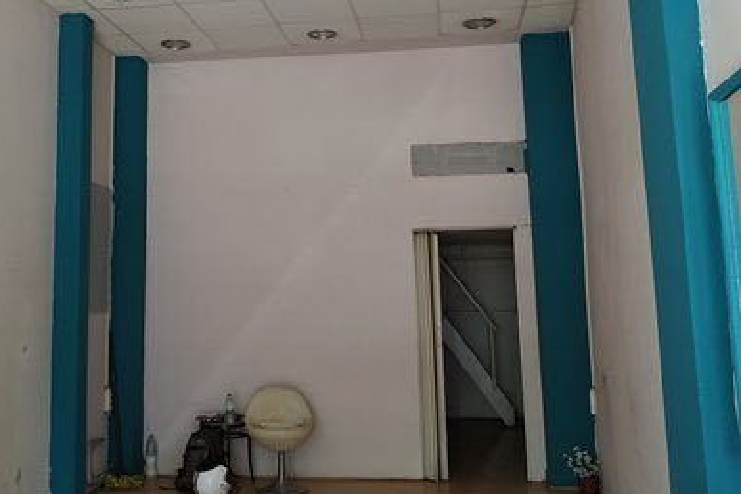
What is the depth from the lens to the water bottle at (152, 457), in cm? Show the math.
Opposite edges: (151, 433), (151, 481)
Actual span across the view ~ 38.0 cm
Span in the image = 481 - 433 = 48 px
Focal length ~ 850 px
Depth = focal length * actual span / span in the image = 850 * 38.0 / 48 = 672.9 cm
